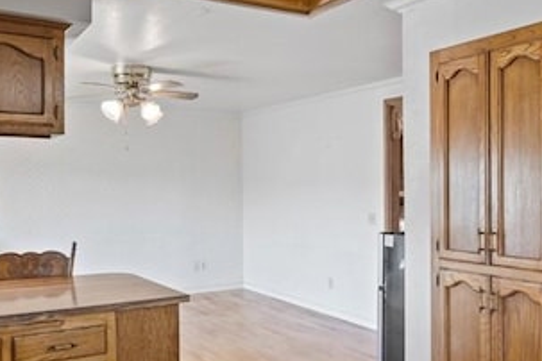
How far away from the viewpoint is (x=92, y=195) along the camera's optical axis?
7.01 metres

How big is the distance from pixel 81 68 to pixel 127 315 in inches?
116

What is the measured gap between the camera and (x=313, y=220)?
6643 mm

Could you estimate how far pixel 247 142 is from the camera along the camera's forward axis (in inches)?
311

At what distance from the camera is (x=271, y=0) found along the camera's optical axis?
9.85ft

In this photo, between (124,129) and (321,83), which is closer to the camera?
(321,83)

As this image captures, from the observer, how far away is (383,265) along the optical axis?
3759mm

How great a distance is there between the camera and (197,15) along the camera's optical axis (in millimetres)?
3368

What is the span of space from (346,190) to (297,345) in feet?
5.81

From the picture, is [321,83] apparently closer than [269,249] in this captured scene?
Yes

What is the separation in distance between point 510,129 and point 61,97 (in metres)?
2.08

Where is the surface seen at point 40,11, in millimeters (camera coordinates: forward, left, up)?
(2688, 1050, 769)

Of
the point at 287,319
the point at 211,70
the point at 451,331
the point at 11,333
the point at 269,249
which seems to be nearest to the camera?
the point at 11,333

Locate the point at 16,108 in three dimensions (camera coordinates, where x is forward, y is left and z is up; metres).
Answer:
(2.74, 1.18, 0.34)

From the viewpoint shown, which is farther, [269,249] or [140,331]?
[269,249]

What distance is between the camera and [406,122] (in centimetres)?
312

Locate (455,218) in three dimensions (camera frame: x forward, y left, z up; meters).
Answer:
(2.82, -0.88, -0.18)

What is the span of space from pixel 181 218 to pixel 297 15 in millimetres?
4802

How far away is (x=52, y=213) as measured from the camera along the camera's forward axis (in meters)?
6.75

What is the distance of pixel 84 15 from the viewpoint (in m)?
2.79

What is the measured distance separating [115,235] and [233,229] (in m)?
1.59

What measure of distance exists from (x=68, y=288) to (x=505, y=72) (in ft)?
7.50

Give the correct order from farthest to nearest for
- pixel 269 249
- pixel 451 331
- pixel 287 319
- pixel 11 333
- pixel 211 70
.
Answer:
pixel 269 249 → pixel 287 319 → pixel 211 70 → pixel 451 331 → pixel 11 333
